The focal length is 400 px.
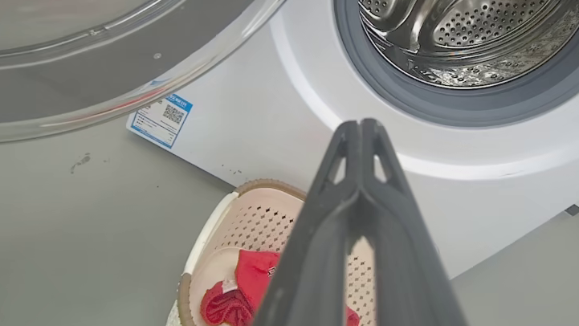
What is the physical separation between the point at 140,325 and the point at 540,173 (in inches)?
21.61

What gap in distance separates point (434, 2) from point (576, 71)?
0.419 meters

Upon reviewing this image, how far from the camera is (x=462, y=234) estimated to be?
61.8 centimetres

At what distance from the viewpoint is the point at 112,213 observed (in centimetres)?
61.4

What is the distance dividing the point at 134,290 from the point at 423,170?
409 mm

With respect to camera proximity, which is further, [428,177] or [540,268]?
[540,268]

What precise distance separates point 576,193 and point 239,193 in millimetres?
459

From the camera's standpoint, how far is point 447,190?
56.6 cm

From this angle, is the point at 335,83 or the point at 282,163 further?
the point at 282,163

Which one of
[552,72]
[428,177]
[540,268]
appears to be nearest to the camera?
[552,72]

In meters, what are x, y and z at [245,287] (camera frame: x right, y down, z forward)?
(-0.054, 0.158, 0.553)

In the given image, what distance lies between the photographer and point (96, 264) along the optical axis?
56.8cm

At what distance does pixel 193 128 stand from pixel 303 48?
0.218 meters

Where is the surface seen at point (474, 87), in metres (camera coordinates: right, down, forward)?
(0.246, -0.099, 0.498)

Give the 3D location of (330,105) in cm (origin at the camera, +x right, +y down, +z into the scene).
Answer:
(5.4, -7.8, 54.4)

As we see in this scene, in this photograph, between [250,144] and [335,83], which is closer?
[335,83]

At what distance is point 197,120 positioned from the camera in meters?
0.611

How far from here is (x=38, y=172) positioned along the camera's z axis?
60.6 cm

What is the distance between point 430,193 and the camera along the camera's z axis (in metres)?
0.576

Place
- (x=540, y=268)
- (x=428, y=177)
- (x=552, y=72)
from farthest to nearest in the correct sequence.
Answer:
(x=540, y=268) > (x=428, y=177) > (x=552, y=72)

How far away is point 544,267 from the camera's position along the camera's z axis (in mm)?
993

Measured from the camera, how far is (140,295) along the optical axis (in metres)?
0.568

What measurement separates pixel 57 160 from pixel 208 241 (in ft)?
0.979
